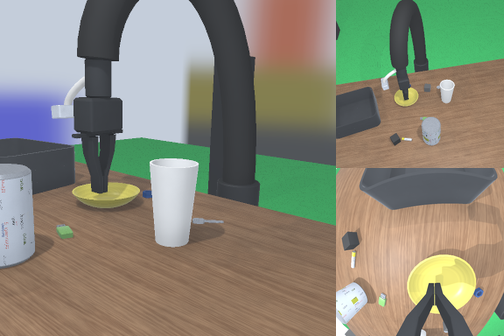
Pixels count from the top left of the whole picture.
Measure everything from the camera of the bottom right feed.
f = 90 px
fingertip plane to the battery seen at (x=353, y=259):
15 mm
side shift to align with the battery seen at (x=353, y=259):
Left: 198 mm
